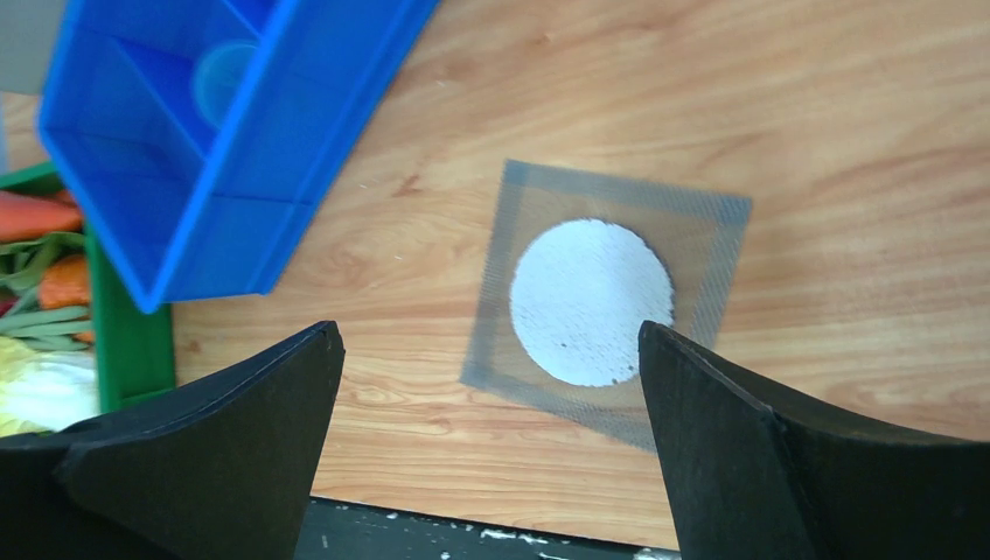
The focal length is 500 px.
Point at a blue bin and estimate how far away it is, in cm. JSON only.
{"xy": [228, 152], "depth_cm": 25.7}
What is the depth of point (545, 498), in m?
0.270
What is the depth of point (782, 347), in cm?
21.2
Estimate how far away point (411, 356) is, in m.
0.311
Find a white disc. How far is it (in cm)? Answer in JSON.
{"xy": [592, 286], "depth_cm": 25.1}
